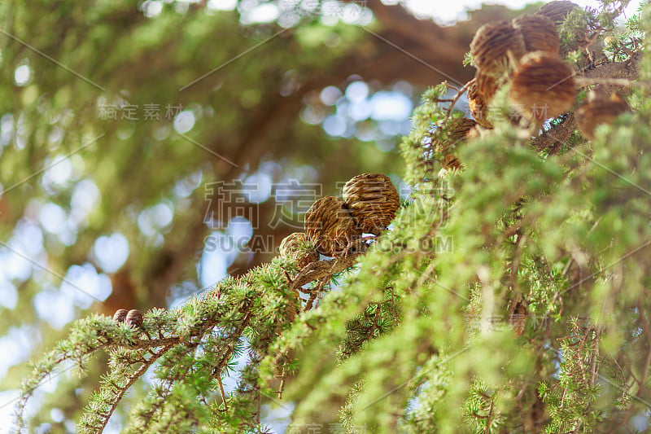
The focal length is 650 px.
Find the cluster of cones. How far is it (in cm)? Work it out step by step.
Pixel: (343, 219)
Opposite edges: (283, 256), (395, 186)
Size in the image = sqrt((395 - 283)**2 + (256 - 186)**2) = 132 px
Real size ~ 14.0 cm
Depth = focal length * real size / size in the image = 650 * 14.0 / 132 = 68.9 cm
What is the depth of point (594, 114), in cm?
52.8
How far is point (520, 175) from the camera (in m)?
0.467
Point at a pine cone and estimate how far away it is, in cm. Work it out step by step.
Pixel: (543, 86)
Opposite edges: (542, 51), (543, 119)
Size in the image = sqrt((543 - 542)**2 + (119 - 51)**2) = 68 px
Real size ~ 5.6 cm
Depth = focal length * real size / size in the image = 650 * 5.6 / 68 = 53.5 cm
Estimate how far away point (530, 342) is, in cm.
51.7
